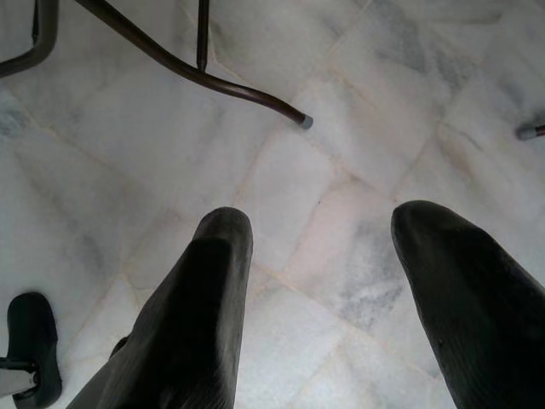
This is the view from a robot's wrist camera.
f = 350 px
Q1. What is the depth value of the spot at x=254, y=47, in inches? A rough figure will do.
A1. That's 28 in.

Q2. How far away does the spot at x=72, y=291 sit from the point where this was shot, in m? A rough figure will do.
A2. Somewhere near 0.62 m.

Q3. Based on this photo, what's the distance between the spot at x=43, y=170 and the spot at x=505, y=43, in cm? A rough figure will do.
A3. roughly 104 cm

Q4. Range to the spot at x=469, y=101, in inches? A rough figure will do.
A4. About 30 in from the camera.

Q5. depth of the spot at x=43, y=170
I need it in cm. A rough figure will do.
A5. The camera is 64 cm from the spot at x=43, y=170.

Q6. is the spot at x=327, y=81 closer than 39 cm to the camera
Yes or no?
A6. No.

